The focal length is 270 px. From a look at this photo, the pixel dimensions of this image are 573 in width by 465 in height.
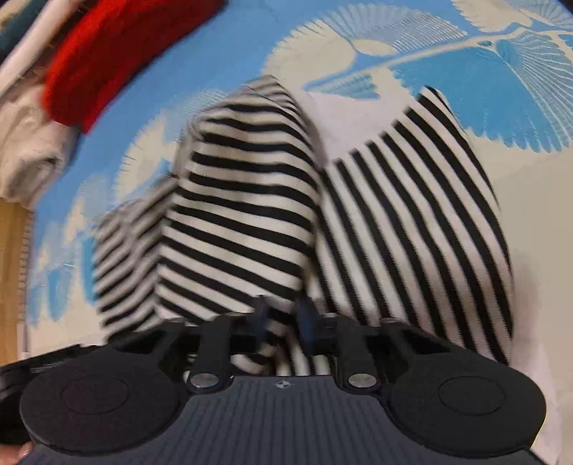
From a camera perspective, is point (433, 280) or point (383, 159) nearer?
point (433, 280)

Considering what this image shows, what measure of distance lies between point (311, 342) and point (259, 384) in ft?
0.116

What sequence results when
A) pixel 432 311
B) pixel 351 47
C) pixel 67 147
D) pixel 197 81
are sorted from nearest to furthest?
1. pixel 432 311
2. pixel 351 47
3. pixel 197 81
4. pixel 67 147

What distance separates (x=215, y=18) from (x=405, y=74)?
1.677ft

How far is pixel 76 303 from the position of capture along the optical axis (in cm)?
38.9

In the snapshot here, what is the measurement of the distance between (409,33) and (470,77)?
0.331 ft

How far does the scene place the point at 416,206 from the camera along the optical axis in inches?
7.18

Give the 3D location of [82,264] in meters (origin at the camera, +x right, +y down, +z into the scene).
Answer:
(-0.388, 0.042, 0.405)

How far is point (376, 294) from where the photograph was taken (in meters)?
0.182

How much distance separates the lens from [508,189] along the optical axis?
5.87 inches

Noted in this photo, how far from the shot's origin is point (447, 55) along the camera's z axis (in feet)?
0.628

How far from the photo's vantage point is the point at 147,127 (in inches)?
15.86

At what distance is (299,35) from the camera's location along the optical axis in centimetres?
29.3

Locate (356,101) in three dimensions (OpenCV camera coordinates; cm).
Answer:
(6.8, -13.3, 22.2)

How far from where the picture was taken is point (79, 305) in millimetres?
381

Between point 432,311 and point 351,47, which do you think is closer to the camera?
point 432,311

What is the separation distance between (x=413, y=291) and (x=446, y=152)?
0.113 m

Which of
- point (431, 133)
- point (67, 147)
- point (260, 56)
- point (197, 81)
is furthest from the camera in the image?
point (67, 147)

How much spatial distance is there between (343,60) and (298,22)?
5.75 inches

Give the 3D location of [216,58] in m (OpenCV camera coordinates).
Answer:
(-0.117, -0.314, 0.368)

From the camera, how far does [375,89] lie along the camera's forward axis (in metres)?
0.221

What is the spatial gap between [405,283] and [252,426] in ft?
0.524
